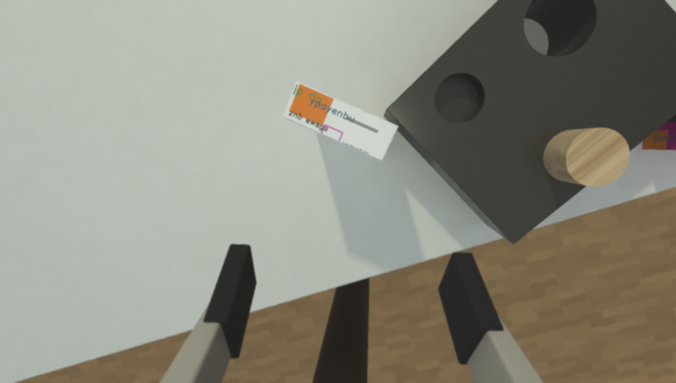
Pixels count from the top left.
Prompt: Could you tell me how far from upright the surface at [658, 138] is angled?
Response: 0°

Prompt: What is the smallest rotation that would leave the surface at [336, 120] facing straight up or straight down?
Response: 0°

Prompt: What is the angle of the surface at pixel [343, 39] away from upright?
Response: 90°

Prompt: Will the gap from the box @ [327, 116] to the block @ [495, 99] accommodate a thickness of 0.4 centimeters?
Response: Yes

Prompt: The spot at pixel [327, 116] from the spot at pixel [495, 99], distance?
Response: 13.5 centimeters

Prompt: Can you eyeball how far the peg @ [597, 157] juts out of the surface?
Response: 3.0 centimeters

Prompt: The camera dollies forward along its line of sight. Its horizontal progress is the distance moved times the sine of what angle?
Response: 10°

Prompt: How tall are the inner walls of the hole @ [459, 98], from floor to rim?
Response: 1.6 centimeters

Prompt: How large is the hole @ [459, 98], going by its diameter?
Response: 3.8 centimeters

